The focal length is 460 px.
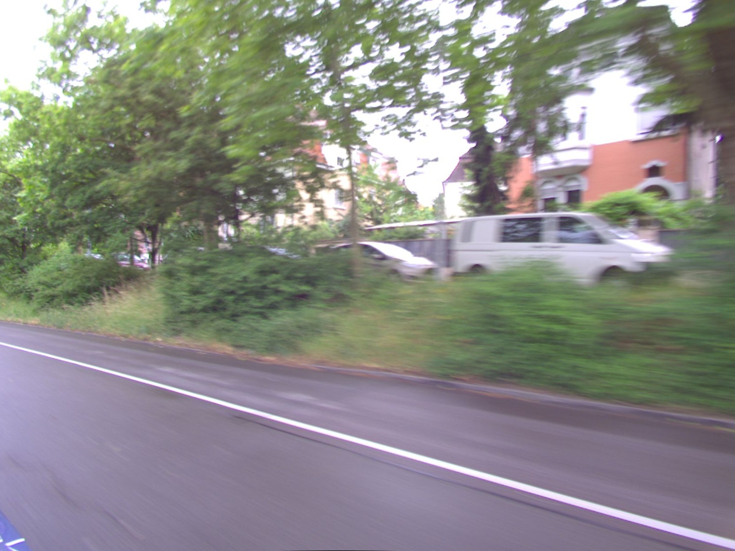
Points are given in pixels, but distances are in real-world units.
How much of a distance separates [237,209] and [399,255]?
528 cm

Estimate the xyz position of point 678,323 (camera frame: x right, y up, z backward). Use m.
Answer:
(4.19, -0.63, -6.45)

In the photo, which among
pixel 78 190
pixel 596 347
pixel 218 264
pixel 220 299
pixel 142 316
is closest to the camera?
pixel 596 347

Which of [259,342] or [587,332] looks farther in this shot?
[259,342]

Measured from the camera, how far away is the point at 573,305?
638 cm

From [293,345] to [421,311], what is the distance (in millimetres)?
2808

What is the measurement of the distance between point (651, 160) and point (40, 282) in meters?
28.3

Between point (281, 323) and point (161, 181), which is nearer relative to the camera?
point (281, 323)

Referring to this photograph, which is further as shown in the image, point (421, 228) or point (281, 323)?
point (421, 228)

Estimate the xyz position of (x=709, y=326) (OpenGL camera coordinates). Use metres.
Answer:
(4.34, -0.64, -6.11)

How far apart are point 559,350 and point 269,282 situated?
689 cm

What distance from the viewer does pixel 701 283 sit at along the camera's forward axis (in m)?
7.21

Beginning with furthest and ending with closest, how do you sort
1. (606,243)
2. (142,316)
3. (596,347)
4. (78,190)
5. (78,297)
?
(78,297) > (78,190) > (142,316) > (606,243) > (596,347)

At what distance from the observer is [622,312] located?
21.7 feet

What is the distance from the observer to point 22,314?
22.1m

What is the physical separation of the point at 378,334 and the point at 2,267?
30.1 meters

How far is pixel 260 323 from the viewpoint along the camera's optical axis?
1136 cm

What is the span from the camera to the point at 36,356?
983cm

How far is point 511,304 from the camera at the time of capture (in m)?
6.67

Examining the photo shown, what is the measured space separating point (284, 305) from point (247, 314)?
1129 mm

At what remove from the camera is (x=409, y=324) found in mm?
9069

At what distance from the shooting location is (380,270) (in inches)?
459

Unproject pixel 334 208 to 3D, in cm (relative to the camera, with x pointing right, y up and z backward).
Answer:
(-275, 535, -3746)
